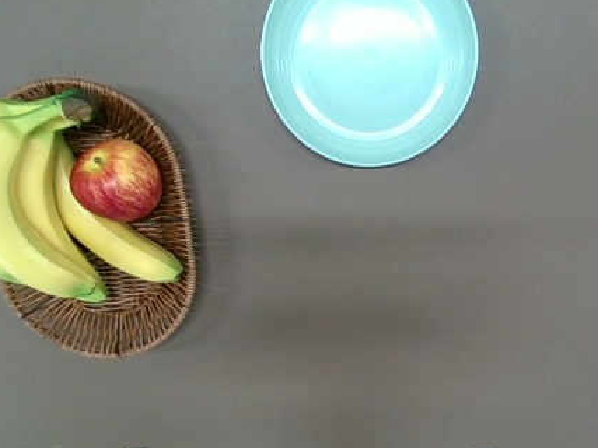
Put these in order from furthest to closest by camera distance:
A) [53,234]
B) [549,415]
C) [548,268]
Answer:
[549,415], [548,268], [53,234]

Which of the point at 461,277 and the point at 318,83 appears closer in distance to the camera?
the point at 318,83

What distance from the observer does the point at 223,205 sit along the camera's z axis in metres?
0.567

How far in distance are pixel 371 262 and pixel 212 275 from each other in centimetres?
17.0

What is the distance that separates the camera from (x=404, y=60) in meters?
0.516

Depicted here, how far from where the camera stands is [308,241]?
56.7 centimetres

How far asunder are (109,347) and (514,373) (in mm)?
441

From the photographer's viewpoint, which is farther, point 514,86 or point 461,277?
point 461,277

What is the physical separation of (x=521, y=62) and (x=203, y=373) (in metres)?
0.465

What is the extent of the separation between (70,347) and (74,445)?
0.495 ft

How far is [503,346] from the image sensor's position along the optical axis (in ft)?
1.881

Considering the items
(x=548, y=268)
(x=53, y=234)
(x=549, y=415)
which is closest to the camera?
(x=53, y=234)

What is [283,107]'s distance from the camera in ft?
1.703

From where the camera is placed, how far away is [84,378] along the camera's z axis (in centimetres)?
62.7

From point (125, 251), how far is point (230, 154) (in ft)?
0.453

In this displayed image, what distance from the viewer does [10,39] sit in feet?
1.807

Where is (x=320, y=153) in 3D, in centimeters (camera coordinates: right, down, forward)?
(2.1, -6.7, 52.2)

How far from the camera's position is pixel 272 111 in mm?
541

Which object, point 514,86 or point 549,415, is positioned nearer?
point 514,86

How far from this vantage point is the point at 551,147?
0.523m

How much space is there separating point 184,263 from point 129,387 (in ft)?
0.582

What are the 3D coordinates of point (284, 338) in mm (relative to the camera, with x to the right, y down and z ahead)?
(-15, 125, 593)

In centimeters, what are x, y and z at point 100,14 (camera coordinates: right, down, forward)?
(-18.6, -19.6, 53.8)
